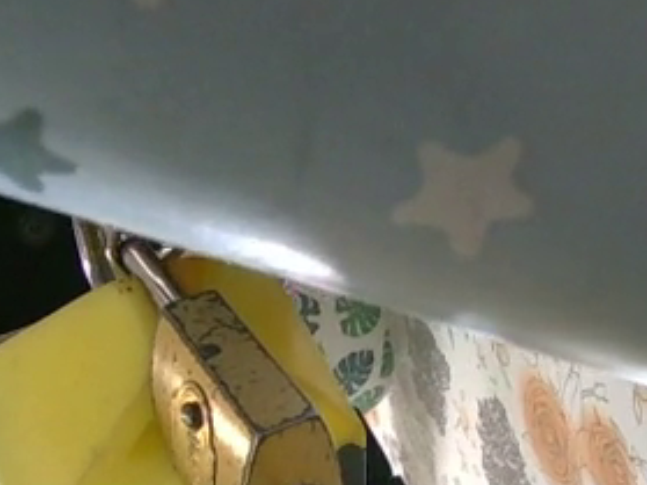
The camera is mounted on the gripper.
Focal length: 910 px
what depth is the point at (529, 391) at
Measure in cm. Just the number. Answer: 29.1
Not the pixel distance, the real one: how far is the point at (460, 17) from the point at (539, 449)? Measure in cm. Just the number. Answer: 27.0
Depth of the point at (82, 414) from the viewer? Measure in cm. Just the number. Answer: 11.7
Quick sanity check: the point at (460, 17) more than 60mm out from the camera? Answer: no
